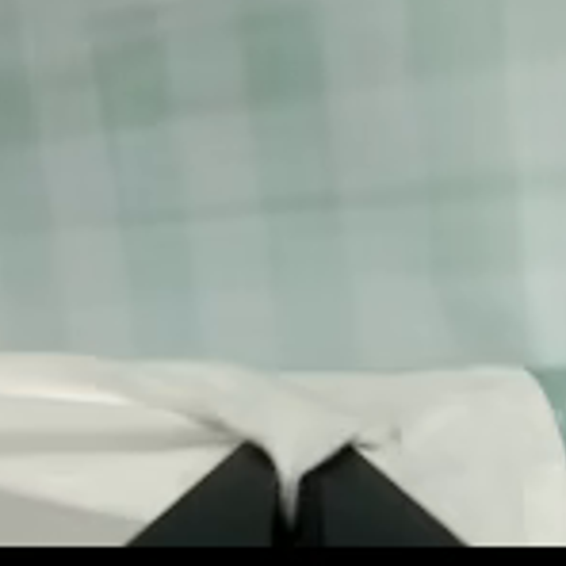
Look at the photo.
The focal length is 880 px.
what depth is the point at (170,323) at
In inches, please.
17.8
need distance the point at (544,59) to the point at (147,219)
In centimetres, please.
20.4
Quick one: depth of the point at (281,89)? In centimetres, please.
40.7
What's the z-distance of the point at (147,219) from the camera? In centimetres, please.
44.4
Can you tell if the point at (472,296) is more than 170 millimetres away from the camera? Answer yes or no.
yes
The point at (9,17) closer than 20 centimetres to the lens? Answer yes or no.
no
